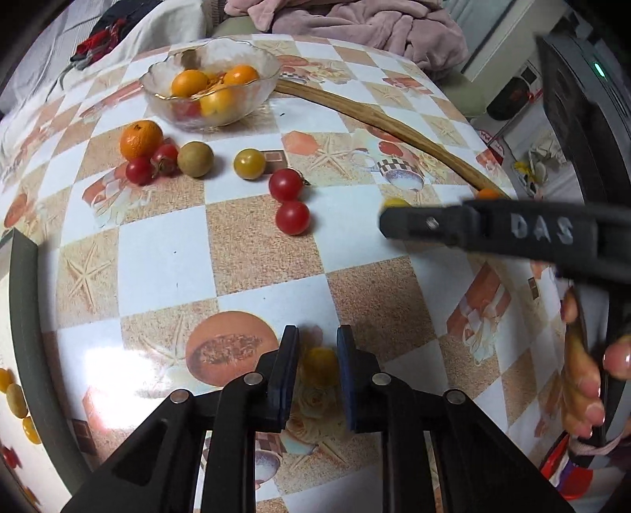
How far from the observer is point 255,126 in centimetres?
17.9

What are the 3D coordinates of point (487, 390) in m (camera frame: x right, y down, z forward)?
(0.142, 0.101, 0.148)

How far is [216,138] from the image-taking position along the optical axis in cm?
16.6

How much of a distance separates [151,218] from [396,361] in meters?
0.18

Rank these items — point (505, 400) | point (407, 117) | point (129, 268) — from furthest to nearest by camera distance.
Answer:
point (407, 117) → point (505, 400) → point (129, 268)

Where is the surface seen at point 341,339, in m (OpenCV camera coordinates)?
(0.011, 0.033, 0.111)

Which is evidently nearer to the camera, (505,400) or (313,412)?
(313,412)

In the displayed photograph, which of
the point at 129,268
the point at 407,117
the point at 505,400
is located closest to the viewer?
the point at 129,268

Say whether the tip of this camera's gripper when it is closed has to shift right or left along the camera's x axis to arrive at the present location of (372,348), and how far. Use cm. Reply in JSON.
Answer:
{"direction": "right", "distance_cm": 3.3}

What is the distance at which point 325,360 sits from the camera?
0.399ft

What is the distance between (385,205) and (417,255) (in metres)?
0.05

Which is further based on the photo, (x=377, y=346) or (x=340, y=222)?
(x=340, y=222)

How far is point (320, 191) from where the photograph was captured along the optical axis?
0.556 ft

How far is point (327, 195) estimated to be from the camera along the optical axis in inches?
6.68

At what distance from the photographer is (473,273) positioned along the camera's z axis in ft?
0.60

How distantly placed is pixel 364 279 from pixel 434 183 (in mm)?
134

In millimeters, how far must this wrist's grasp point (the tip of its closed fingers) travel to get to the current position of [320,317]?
11

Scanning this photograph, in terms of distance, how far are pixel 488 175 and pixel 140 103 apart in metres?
0.43

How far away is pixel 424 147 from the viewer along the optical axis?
0.709ft

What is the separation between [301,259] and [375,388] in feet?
0.30

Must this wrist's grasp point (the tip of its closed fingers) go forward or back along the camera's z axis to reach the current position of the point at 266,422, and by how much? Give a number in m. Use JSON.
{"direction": "back", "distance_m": 0.066}

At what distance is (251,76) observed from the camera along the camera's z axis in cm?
16.1

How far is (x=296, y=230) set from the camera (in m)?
0.14

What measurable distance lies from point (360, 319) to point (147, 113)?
27.1 centimetres

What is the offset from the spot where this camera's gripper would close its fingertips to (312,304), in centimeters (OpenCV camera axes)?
(-0.3, -1.4, 1.0)

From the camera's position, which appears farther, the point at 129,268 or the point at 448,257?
the point at 448,257

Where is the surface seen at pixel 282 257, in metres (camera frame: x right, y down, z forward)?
(-0.021, -0.007, 0.145)
